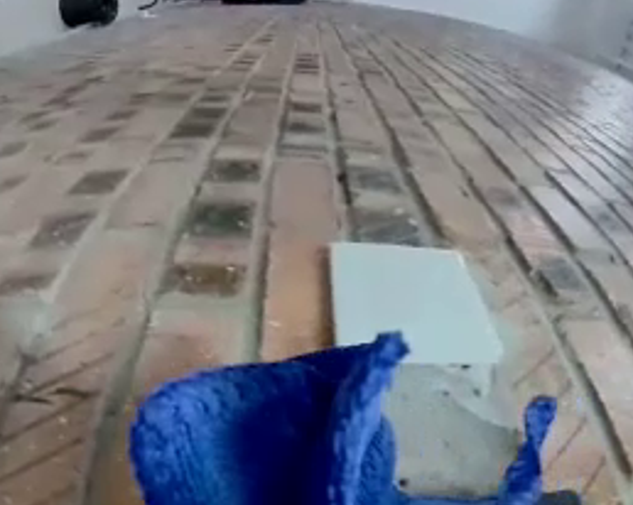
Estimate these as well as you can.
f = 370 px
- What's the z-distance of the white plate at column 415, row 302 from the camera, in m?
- 0.199 m or so.
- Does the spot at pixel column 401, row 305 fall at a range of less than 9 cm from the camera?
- No.
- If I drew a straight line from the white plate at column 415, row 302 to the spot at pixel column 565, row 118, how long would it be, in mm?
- It comes to 703 mm.
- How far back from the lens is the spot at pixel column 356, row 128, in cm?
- 44.1 cm, roughly.
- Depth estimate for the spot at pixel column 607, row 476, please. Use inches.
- Looks like 4.9 in.
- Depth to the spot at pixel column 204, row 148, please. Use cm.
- The spot at pixel column 204, row 148 sits about 37.7 cm away.
